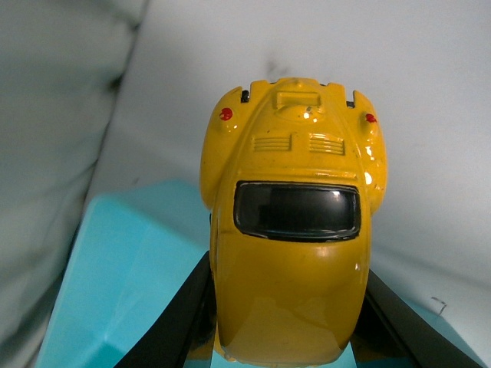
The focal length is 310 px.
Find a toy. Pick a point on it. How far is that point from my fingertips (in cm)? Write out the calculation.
Where the fingertips would meet: pixel (272, 252), depth: about 10.2 cm
Toy: pixel (294, 179), depth: about 6.5 cm
Ahead = object depth - fingertip depth = 6.5 - 10.2 = -3.7 cm
Right of the fingertips: about 0.2 cm
Down from the fingertips: about -2.3 cm
Distance = sqrt(ahead^2 + right^2 + down^2) = sqrt((-3.7)^2 + 0.2^2 + (-2.3)^2) = 4.4 cm
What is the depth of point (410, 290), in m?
0.278
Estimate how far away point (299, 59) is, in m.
0.252
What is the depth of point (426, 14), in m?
0.232
